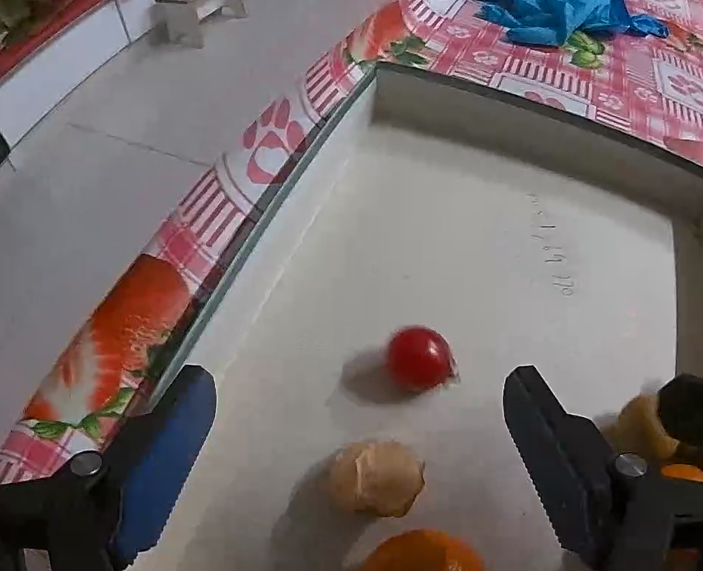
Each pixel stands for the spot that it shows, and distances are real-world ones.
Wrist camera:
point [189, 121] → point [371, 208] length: 42.8 inches
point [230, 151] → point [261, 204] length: 1.2 inches
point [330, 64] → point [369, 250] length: 4.4 inches
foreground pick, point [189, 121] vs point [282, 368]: point [282, 368]
